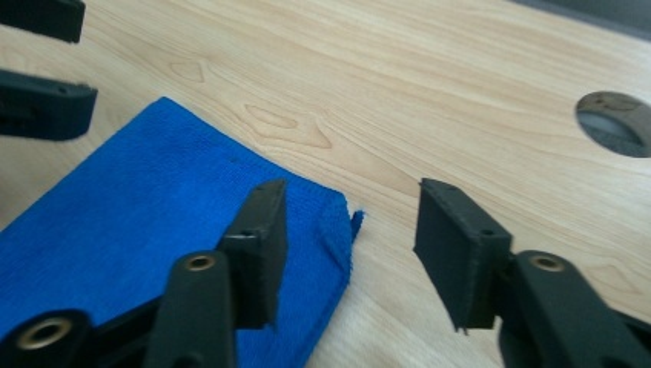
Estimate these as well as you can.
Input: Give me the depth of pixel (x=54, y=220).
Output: It's about 167 mm away.
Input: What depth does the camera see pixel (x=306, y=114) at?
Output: About 201 mm.
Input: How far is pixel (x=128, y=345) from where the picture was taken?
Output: 61 mm.
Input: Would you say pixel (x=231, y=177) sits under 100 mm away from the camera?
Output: no
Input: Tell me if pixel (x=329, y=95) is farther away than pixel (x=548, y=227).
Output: yes
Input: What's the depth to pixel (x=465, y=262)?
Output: The camera is 72 mm from pixel (x=465, y=262).
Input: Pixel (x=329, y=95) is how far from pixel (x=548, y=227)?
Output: Around 139 mm, point to point.
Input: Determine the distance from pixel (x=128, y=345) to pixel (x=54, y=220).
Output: Looks like 147 mm.
